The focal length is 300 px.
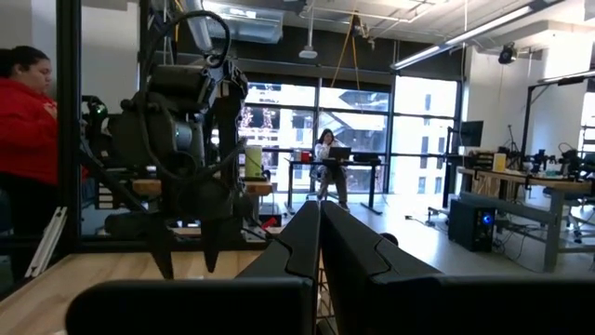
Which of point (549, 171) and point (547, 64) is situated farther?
point (547, 64)

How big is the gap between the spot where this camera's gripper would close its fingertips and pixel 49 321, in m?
0.53

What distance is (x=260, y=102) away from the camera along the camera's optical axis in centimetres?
462.7

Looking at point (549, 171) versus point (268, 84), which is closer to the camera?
point (549, 171)

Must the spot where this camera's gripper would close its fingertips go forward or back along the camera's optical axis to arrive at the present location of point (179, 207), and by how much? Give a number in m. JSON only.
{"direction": "forward", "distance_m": 0.243}

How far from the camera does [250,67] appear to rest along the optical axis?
449.9cm

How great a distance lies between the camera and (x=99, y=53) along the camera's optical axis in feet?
10.61

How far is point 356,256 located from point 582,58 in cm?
648.1

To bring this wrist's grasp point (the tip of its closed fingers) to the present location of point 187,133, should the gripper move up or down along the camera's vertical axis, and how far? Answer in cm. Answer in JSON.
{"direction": "up", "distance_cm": 5.6}

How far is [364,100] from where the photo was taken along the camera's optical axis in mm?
4874

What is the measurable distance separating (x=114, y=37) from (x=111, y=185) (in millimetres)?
3327

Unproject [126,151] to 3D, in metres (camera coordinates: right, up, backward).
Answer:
(-0.168, 0.013, -0.299)

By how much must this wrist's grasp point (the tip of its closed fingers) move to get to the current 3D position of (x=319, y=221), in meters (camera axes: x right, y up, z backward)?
(-0.004, 0.002, 0.022)

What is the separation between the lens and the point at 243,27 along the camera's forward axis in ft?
13.26

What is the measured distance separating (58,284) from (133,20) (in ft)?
11.60

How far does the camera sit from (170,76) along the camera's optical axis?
37.4 cm

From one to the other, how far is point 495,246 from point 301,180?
2557 millimetres

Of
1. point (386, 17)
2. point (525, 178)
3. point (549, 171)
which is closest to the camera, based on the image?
point (525, 178)

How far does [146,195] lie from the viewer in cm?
164.7

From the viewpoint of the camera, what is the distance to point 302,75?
4.63 meters

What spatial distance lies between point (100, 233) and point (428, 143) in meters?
5.14

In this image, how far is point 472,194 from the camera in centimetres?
341.3

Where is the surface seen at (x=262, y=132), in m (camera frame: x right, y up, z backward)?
(-0.513, 0.494, -4.697)

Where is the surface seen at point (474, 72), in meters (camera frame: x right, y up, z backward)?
(2.952, 1.521, -4.934)

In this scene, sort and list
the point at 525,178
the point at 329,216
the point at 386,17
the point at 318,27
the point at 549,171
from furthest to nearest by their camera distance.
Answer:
the point at 318,27
the point at 386,17
the point at 549,171
the point at 525,178
the point at 329,216

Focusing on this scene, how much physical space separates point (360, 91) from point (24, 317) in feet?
15.90
